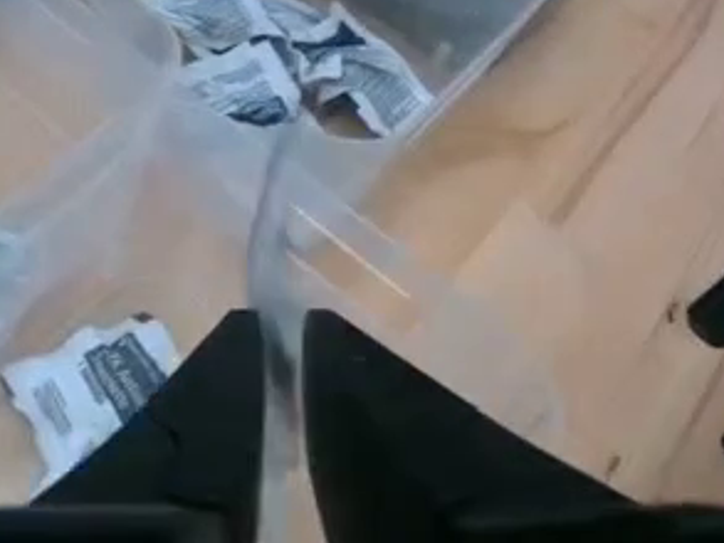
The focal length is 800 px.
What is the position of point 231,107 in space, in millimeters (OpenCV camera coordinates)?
(-52, -65, 310)

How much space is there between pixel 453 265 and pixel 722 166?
0.507ft

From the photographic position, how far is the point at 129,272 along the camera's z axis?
27.3 cm

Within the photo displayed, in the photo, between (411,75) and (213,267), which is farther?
(411,75)

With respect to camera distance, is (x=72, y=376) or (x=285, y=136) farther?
(x=285, y=136)

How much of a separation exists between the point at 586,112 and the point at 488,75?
4.8 centimetres

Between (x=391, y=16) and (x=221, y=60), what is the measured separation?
0.086 m

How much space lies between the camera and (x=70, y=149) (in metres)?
0.284

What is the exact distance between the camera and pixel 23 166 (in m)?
0.275

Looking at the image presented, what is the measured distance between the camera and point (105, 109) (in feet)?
0.956

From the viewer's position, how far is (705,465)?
1.027ft

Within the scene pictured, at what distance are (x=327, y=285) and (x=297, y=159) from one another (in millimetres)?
49

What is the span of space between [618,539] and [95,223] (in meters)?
0.258

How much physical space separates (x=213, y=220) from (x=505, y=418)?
0.124 metres

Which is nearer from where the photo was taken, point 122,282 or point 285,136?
point 122,282

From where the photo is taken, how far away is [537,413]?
0.300 metres

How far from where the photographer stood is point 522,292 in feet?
1.067

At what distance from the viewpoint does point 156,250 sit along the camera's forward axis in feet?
0.921

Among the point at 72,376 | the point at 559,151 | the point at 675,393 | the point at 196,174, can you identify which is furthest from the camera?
the point at 559,151

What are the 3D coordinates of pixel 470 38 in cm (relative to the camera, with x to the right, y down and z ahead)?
(4.4, -9.8, 34.3)

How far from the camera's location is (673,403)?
322 mm

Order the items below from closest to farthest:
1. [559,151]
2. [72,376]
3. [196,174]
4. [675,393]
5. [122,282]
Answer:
[72,376], [122,282], [196,174], [675,393], [559,151]

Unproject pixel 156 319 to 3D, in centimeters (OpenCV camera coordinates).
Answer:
(-6.8, 1.6, 26.1)
